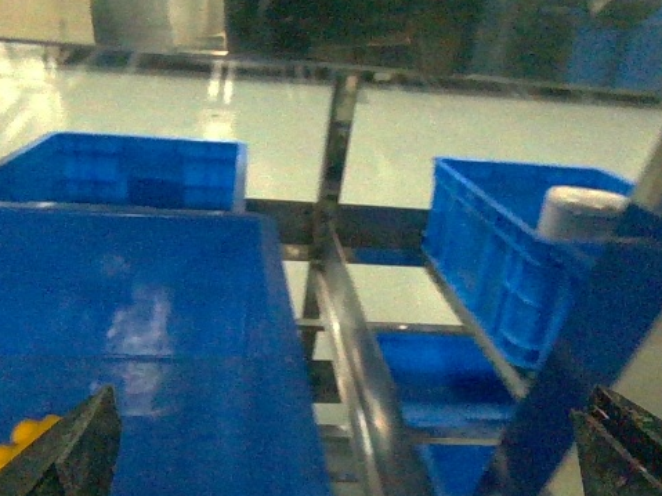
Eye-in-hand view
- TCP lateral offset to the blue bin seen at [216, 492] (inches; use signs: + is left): +2.9
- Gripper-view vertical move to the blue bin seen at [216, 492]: down
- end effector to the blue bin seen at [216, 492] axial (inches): 9.4
